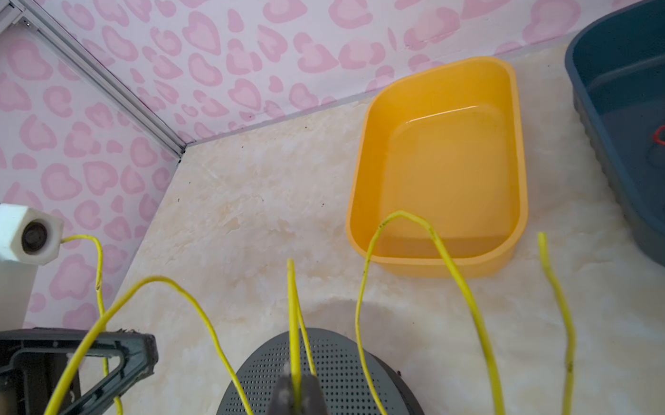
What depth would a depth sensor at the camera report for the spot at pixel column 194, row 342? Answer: 17.6 in
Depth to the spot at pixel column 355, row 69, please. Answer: 21.9 in
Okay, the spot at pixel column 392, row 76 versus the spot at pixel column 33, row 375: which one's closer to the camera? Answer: the spot at pixel column 33, row 375
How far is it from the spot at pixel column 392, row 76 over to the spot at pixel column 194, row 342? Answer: 19.9 in
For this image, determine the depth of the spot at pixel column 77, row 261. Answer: 24.0 in
